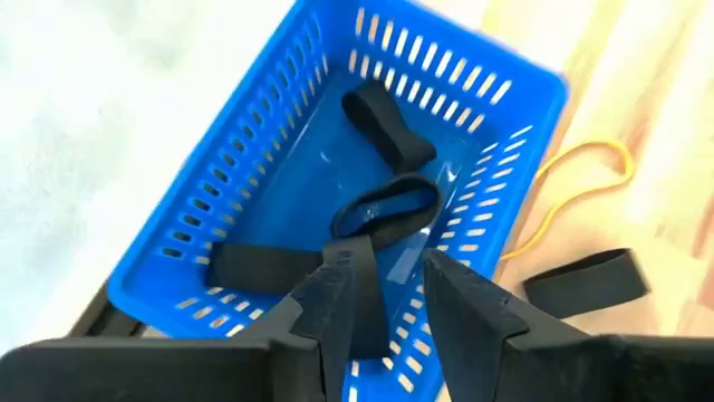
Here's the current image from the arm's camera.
Input: How much more forward travel do the fingers need to be level with the blue basket at pixel (283,162)? A rough figure will do.
Output: 0.08m
Input: Please report the left/right offset of the blue basket at pixel (283,162) from the gripper. A rough figure will do.
Output: left by 0.05m
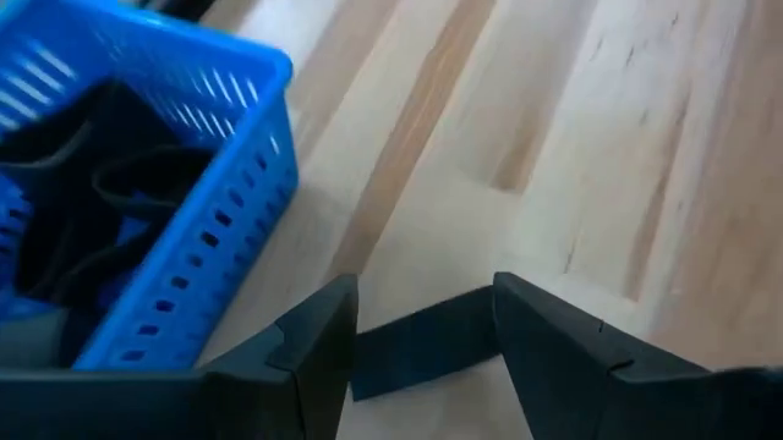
Input: How much more forward travel do the fingers need to be level with the blue basket at pixel (211,78)? A rough figure will do.
Output: 0.04m
Input: Please report the left/right offset of the blue basket at pixel (211,78) from the gripper. A rough figure will do.
Output: left by 0.07m
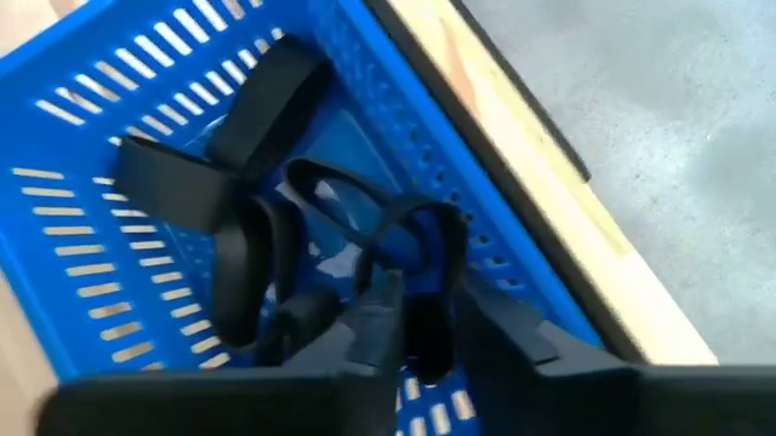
Input: How much more forward travel do the fingers need to be level with the blue basket at pixel (136,68)? A rough figure will do.
Output: 0.04m
Input: Please report the left/right offset of the blue basket at pixel (136,68) from the gripper. A rough figure will do.
Output: left by 0.09m
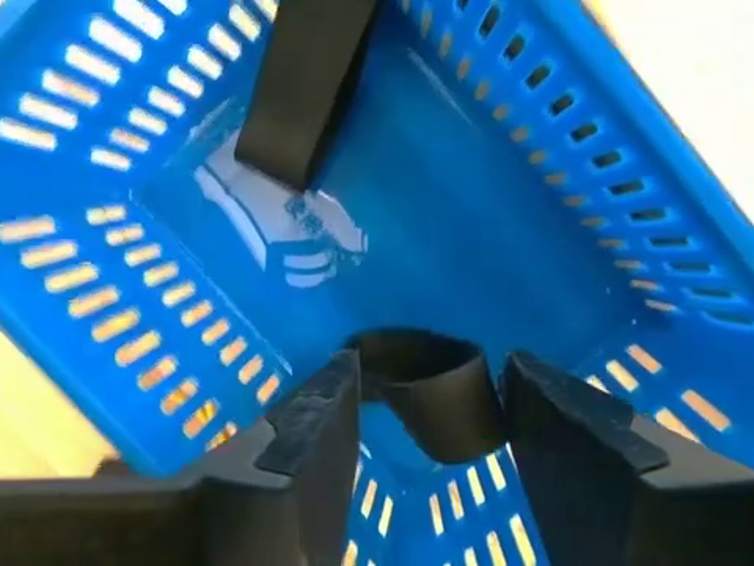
Input: How much more forward travel do the fingers need to be level with the blue basket at pixel (522,220)? A rough figure will do.
Output: 0.04m
